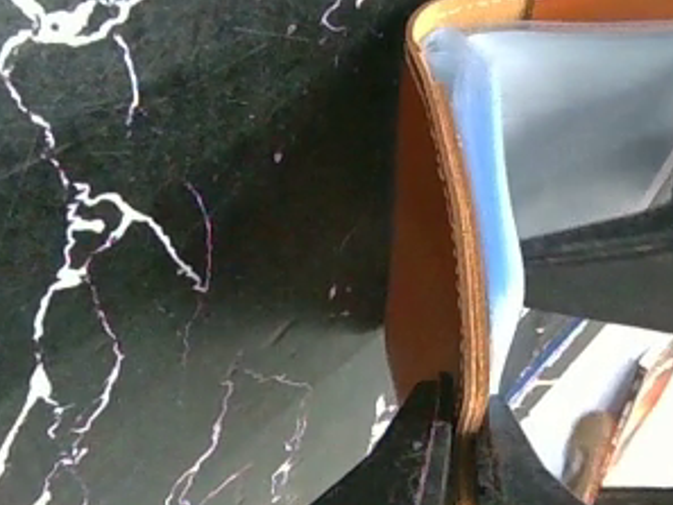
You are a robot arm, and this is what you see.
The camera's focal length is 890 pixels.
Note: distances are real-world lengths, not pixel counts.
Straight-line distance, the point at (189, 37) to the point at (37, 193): 28 mm.
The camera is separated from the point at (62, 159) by 118 mm.
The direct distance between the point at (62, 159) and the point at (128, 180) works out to 12 mm.
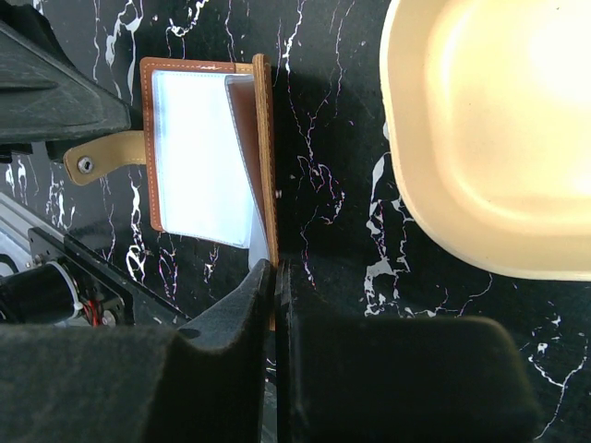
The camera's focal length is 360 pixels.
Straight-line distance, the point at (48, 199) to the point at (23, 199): 72 mm.
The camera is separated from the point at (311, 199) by 191 mm.
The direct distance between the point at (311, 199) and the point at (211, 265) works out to 99 mm.
